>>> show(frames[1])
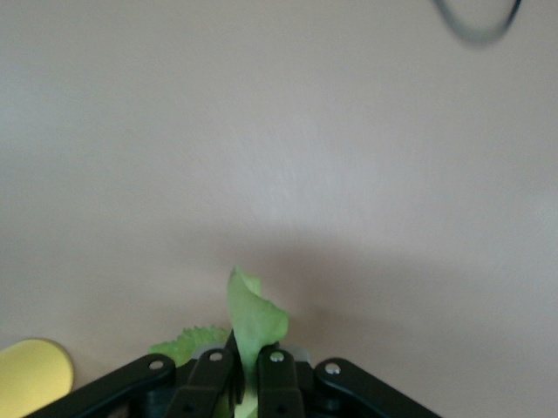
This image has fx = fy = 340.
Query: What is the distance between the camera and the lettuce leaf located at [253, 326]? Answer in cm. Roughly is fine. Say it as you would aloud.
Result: thirteen centimetres
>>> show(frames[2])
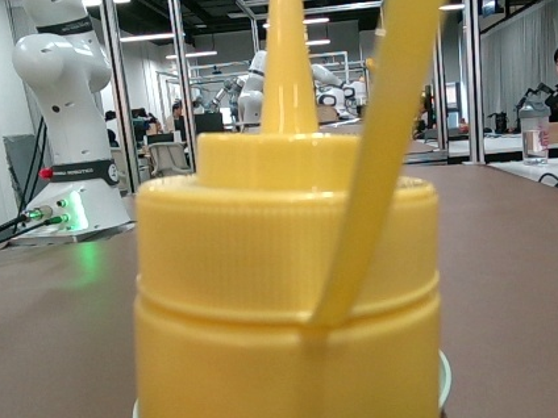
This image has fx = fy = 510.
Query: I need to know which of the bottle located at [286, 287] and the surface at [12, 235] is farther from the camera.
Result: the surface at [12, 235]
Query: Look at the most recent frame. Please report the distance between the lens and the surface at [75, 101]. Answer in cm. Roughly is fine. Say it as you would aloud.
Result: one hundred five centimetres
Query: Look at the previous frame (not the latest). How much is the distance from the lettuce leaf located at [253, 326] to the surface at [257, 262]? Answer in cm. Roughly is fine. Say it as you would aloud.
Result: fourteen centimetres
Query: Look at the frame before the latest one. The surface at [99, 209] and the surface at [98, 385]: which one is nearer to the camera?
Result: the surface at [98, 385]
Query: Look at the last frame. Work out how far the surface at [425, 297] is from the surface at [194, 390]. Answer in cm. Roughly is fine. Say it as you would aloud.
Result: four centimetres
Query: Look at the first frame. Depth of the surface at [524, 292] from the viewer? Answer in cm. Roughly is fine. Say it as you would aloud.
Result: twenty-six centimetres
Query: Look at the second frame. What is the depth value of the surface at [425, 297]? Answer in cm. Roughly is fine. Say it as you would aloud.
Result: nine centimetres
